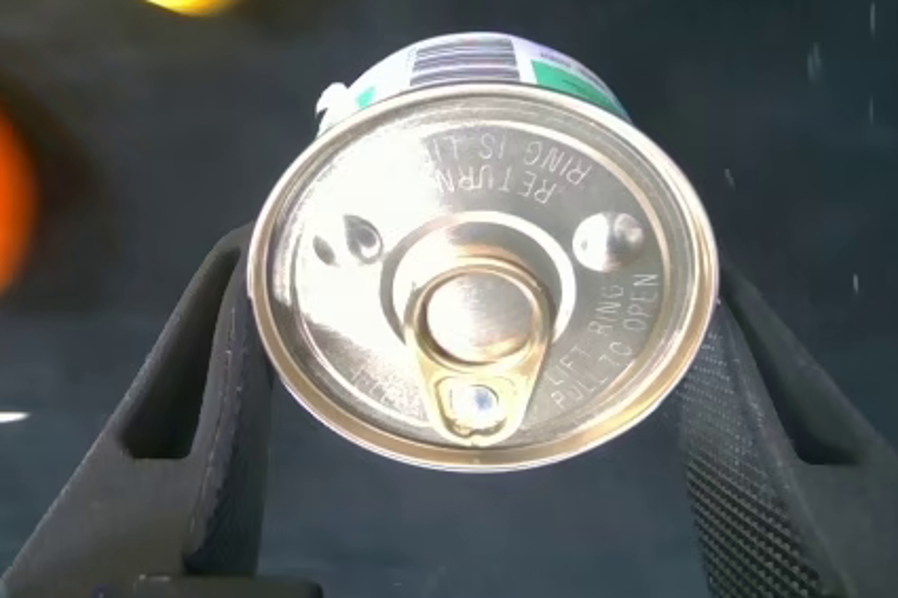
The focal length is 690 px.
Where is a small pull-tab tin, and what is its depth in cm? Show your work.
Location: (476, 353)
Edge pixels: (441, 434), (500, 257)
Apparent size = √((500 - 441)² + (434 - 257)²) = 187 px
True size ≈ 3.0 cm
Depth = focal length · true size / apparent size = 690 · 3.0 / 187 = 11.1 cm
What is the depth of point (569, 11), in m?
0.151
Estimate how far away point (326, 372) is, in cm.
11.6
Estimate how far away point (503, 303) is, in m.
0.103
